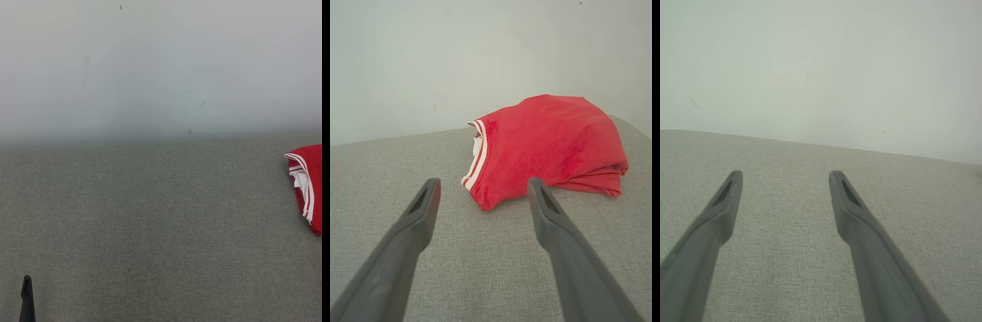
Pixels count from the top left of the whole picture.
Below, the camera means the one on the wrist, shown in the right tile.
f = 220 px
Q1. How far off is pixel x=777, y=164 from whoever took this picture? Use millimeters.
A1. Approximately 371 mm

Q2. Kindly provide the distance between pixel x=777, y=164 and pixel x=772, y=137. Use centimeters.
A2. Approximately 30.0 cm

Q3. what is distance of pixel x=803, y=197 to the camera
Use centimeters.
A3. Approximately 31.0 cm

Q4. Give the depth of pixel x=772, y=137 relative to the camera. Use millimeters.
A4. Approximately 652 mm

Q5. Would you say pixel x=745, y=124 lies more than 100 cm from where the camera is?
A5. No

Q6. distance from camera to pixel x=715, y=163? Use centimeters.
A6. Approximately 33.7 cm

